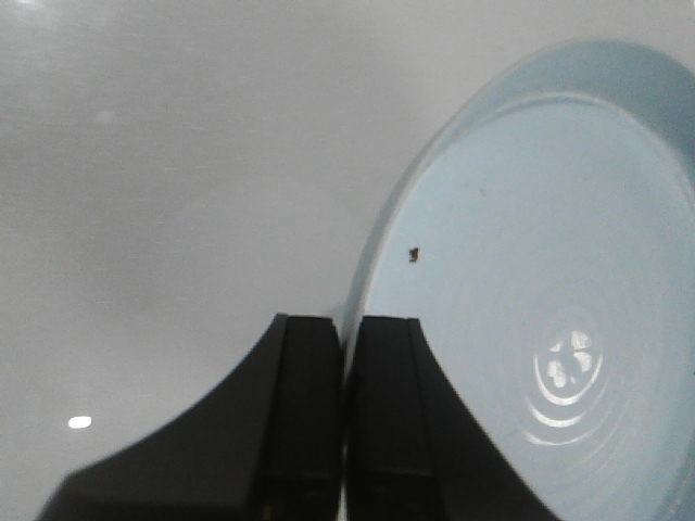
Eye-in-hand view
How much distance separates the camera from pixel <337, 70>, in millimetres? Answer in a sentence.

The depth of pixel <337, 70> is 278 mm.

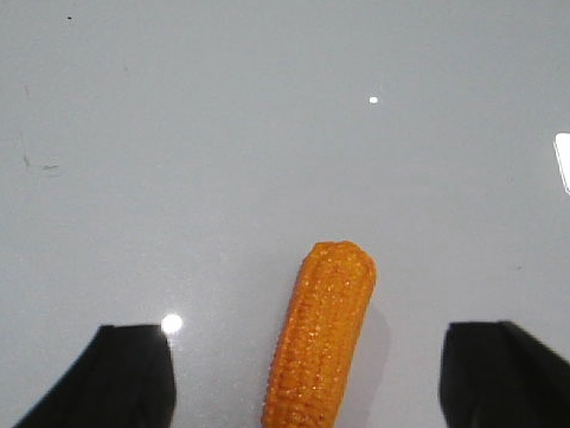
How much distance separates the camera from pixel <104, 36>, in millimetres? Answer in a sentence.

The depth of pixel <104, 36> is 571 mm.

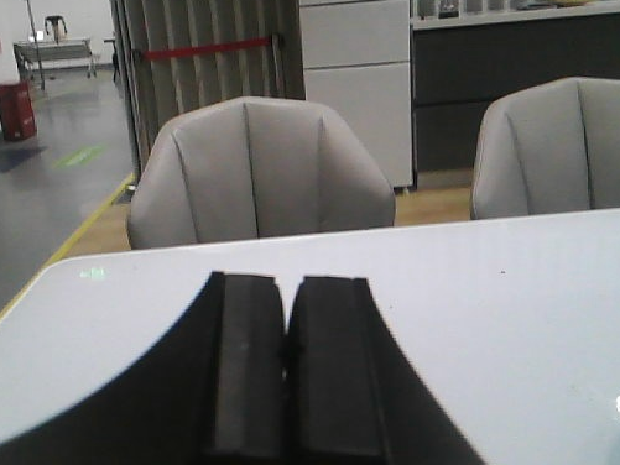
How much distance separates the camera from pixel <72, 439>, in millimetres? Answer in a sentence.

The depth of pixel <72, 439> is 67 mm.

